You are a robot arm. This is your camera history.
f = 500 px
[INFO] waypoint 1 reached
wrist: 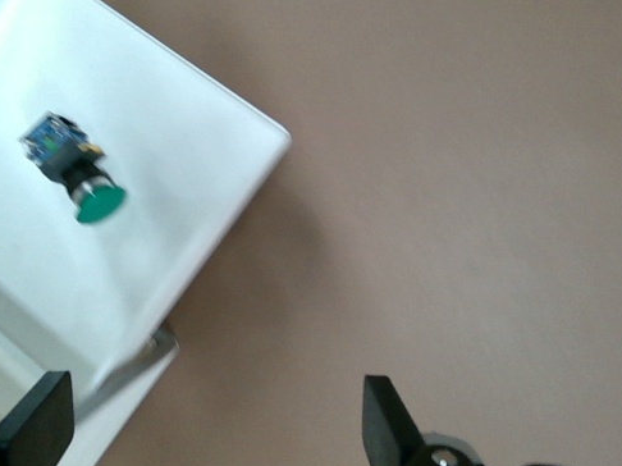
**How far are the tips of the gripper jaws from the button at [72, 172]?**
0.229 metres

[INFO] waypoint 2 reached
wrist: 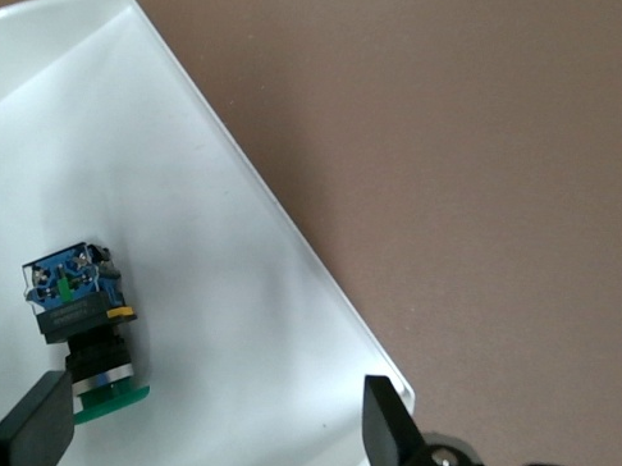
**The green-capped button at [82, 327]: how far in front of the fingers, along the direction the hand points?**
0.061 metres

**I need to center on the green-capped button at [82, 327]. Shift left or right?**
Left

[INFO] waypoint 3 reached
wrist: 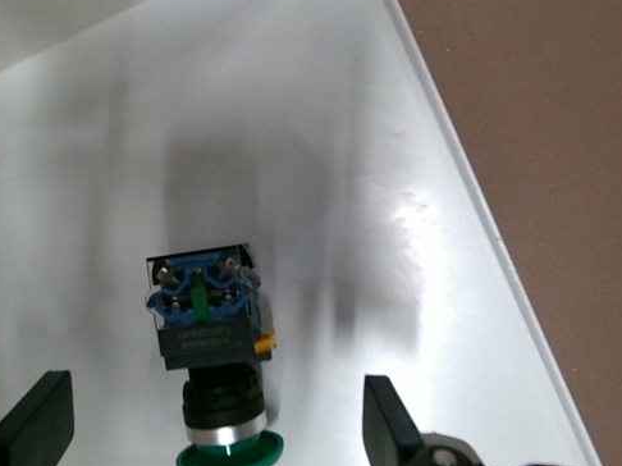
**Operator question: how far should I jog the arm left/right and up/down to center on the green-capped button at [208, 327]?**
0.005 metres to the left, 0.019 metres up

